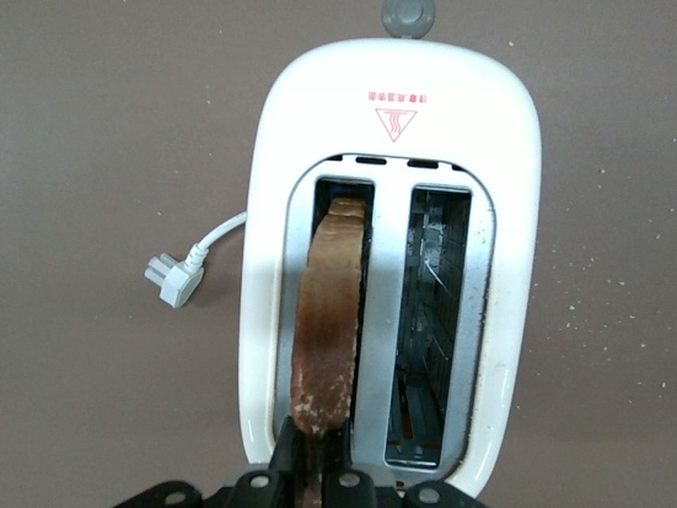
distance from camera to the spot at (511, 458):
14.9 in
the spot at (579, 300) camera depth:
14.1 in
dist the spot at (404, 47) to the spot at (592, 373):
11.7 in
